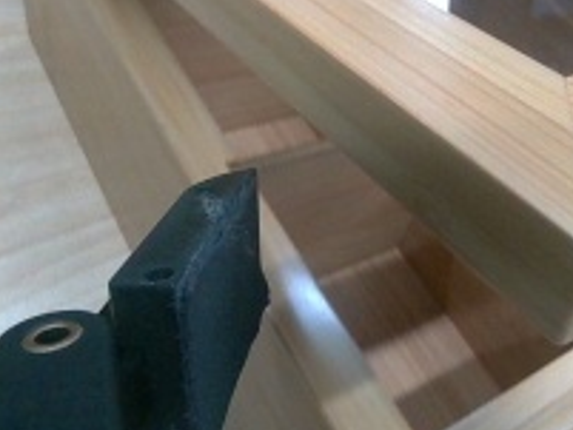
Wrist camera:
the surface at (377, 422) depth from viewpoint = 104 millimeters
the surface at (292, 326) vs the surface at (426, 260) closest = The surface at (292, 326)
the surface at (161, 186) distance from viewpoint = 146 millimeters
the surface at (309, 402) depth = 109 millimeters
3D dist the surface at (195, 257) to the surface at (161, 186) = 72 millimeters
